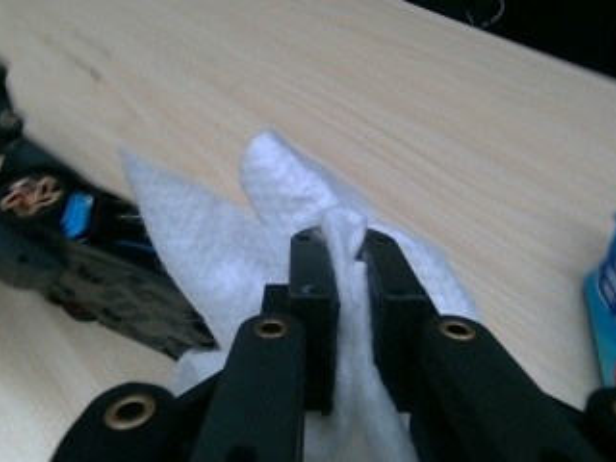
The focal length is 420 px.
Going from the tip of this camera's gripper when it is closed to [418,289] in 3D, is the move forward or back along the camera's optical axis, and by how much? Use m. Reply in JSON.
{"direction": "back", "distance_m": 0.035}

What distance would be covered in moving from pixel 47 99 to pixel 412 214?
25.4 cm

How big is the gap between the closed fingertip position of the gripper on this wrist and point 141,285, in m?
0.058

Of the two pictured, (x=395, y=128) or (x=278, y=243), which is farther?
(x=395, y=128)

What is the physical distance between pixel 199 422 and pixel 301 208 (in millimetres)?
69

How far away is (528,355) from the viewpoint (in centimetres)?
18.3

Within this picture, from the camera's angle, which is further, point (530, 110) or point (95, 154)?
point (530, 110)

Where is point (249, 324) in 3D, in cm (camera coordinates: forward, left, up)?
(7.0, 1.0, -1.6)

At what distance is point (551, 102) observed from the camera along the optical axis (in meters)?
0.337

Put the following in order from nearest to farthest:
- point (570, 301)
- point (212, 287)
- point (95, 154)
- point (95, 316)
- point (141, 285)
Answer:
point (212, 287)
point (141, 285)
point (95, 316)
point (570, 301)
point (95, 154)

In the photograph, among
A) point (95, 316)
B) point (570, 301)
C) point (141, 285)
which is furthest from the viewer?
point (570, 301)

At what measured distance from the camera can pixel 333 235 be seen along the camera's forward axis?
101 mm

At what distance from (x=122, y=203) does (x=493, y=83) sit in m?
0.327

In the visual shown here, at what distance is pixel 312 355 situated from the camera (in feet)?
0.251

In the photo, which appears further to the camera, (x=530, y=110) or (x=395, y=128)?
(x=530, y=110)

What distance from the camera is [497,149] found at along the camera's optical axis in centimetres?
28.6

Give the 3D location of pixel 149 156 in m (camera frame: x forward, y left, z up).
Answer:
(0.249, 0.095, 0.045)

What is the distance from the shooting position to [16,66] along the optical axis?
30.6 centimetres

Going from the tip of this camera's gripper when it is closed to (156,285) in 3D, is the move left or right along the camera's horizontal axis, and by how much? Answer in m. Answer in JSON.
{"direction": "left", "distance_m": 0.046}

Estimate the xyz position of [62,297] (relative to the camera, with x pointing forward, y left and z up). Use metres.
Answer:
(0.167, 0.100, -0.027)

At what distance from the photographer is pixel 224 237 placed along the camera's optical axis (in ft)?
0.373

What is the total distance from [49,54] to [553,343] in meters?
0.389

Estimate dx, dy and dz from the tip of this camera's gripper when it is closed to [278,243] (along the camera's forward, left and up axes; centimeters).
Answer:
(0.4, 1.4, 0.3)

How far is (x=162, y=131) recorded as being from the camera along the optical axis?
266 millimetres

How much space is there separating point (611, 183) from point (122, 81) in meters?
0.343

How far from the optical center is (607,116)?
0.331 metres

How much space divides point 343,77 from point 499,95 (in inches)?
4.98
